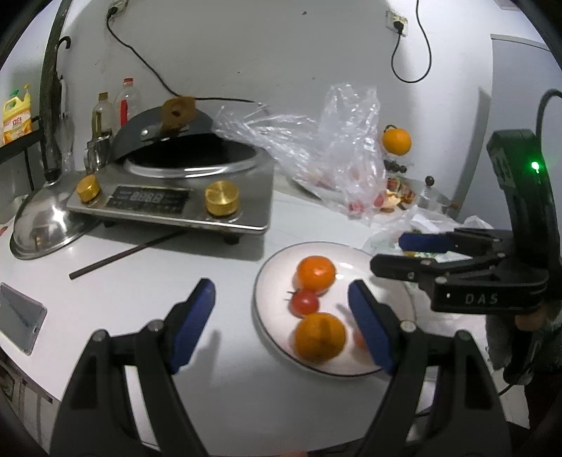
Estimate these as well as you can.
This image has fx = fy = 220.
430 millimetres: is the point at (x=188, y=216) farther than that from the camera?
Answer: Nope
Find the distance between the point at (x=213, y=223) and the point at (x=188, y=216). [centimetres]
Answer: 3.2 centimetres
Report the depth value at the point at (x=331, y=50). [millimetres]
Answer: 489 millimetres
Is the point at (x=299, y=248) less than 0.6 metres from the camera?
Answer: Yep
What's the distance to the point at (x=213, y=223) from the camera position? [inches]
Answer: 9.0 inches
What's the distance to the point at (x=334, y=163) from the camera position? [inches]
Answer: 15.8 inches
